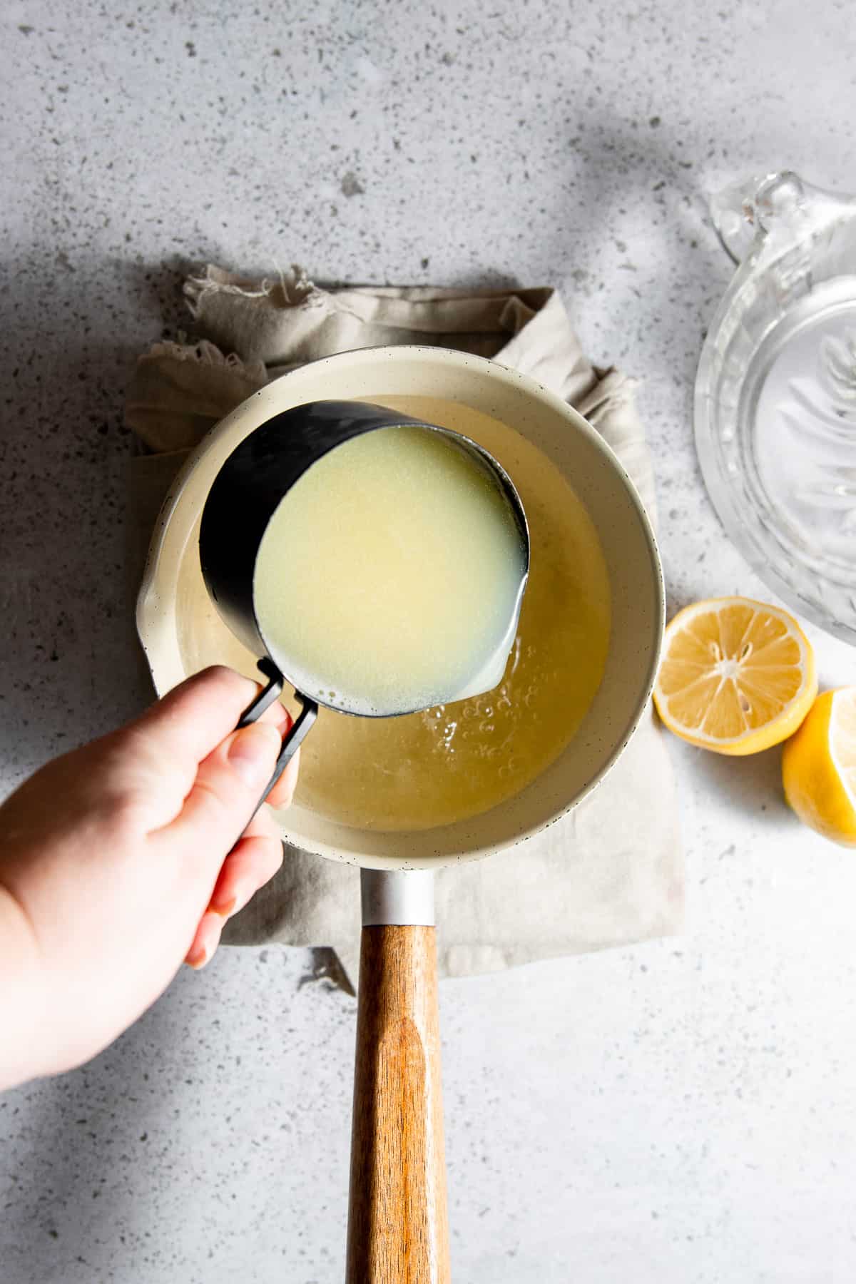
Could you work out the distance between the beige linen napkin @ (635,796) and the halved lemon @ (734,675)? ~5.8 cm
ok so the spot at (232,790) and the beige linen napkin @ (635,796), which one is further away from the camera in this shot the beige linen napkin @ (635,796)
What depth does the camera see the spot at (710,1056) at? ~58.0 cm
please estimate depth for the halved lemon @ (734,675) ~55.1 cm
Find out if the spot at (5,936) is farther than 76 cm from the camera no
